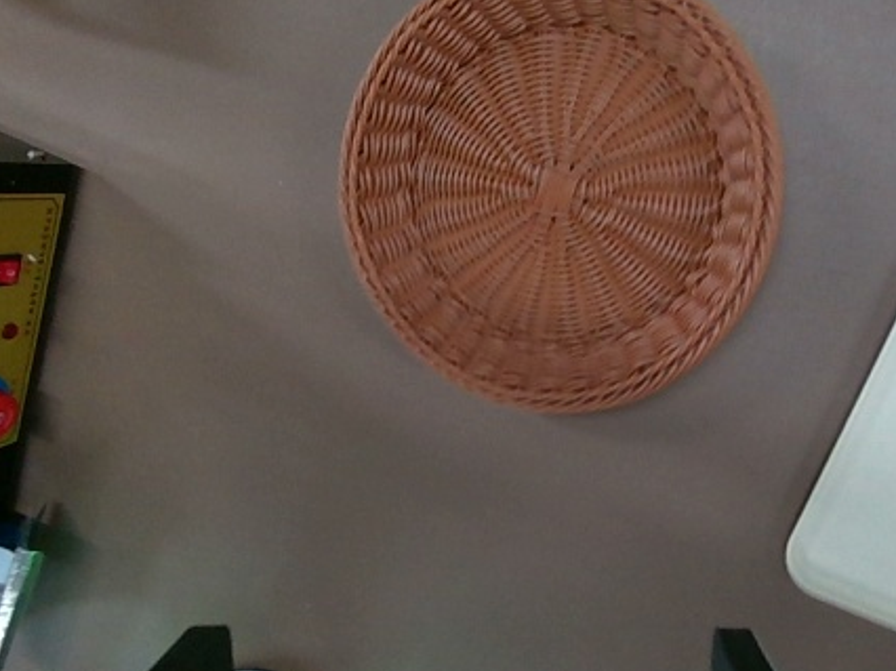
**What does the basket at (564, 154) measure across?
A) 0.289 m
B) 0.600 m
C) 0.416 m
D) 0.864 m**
A) 0.289 m

